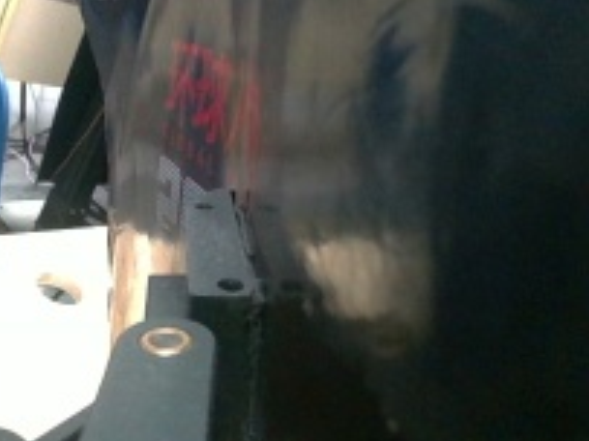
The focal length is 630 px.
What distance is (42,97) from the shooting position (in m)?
1.992

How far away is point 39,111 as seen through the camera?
2024mm

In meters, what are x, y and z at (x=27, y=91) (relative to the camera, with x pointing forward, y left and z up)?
(1.950, 0.875, 0.425)

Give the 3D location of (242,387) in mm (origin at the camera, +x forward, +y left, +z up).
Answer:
(89, 8, -23)

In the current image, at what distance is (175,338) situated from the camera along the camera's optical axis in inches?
2.84

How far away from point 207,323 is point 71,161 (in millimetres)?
1687

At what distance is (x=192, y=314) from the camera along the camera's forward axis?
0.275 ft

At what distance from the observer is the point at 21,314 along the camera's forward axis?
0.514 metres

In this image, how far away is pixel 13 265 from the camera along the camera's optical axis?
0.564m

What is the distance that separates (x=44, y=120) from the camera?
6.676ft

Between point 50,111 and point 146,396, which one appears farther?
point 50,111

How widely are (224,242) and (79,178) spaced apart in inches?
65.79

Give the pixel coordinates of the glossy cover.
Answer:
[468,192]

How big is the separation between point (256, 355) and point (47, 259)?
56.8 centimetres

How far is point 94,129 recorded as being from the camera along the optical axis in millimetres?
1605

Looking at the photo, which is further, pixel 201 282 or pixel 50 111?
pixel 50 111

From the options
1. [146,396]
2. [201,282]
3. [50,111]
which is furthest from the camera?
[50,111]
